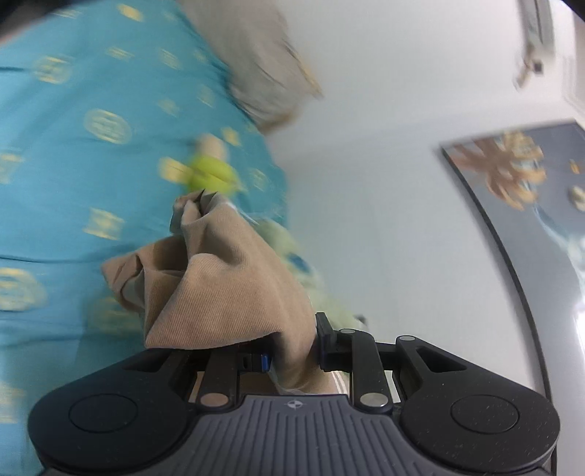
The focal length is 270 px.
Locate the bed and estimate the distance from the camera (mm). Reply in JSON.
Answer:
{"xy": [73, 183], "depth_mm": 295}

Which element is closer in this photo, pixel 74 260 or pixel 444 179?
pixel 74 260

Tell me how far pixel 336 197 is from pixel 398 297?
533 mm

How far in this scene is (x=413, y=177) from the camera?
104.2 centimetres

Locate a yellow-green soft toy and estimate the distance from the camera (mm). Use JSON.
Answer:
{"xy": [212, 176], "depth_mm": 585}

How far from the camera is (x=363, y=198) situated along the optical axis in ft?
3.593

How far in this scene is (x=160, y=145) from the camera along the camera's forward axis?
50.8 centimetres

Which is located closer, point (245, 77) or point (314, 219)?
point (245, 77)

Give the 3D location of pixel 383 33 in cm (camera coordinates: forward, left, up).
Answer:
(87.0, -39.8, 99.8)

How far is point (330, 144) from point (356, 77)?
407 millimetres

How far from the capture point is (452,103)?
44.50 inches

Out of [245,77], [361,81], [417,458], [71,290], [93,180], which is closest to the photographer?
[417,458]

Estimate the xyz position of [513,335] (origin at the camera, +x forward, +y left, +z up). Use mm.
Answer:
(585, -642, -235)

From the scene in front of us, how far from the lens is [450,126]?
110.2 cm

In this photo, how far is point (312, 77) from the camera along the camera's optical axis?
1.040 m

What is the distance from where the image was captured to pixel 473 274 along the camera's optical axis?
737mm

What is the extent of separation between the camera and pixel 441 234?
2.825 ft

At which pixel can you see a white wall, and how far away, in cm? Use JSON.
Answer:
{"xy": [384, 183], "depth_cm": 108.9}

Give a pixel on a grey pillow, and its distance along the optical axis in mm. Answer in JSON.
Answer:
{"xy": [252, 70], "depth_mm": 840}

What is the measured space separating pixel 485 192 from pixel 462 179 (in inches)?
4.49

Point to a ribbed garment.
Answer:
(219, 289)

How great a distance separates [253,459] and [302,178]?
1.347 metres
